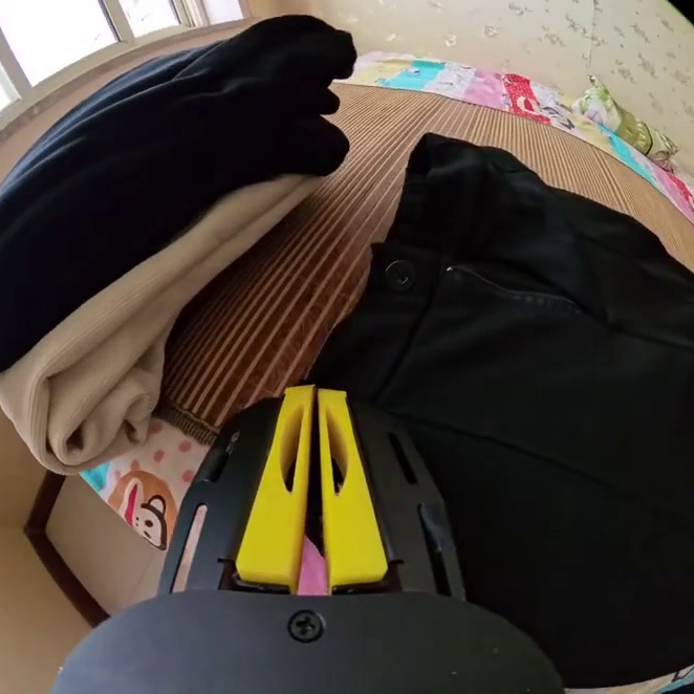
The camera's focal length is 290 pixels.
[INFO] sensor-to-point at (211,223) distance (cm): 20
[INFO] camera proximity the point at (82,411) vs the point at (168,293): point at (82,411)
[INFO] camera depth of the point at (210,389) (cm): 22
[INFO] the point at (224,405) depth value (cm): 21
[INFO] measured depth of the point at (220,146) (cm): 18
